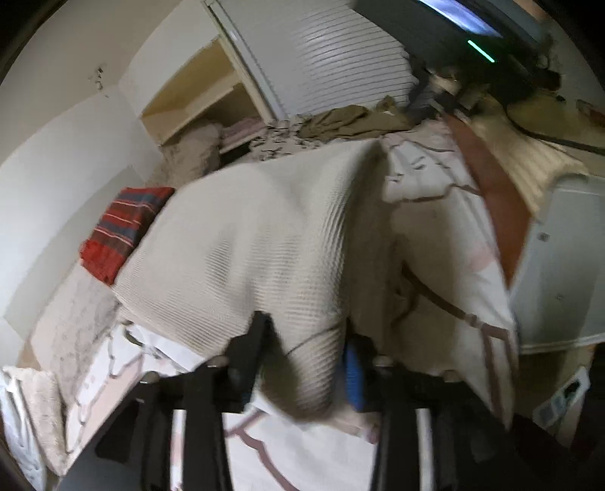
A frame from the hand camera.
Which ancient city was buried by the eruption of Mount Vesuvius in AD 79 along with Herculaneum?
Pompeii
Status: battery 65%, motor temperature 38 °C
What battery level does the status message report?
The battery level is 65%.
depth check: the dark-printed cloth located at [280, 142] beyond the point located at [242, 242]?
Yes.
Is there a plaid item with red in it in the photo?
Yes, there is a red and dark plaid item lying towards the left.
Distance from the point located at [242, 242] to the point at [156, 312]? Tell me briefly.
About 95 millimeters apart.
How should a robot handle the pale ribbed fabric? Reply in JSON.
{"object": "pale ribbed fabric", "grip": "pinch a fold gently but firmly", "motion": "lift slowly and keep it clear of snags", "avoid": "pulling hard enough to stretch the knit"}
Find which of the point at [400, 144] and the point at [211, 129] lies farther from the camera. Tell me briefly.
The more distant is the point at [211, 129].
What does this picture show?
A tilted view of a bed with patterned bedding, where a black gripper is at a pale ribbed piece of fabric, with shelving and more cloth in the background.
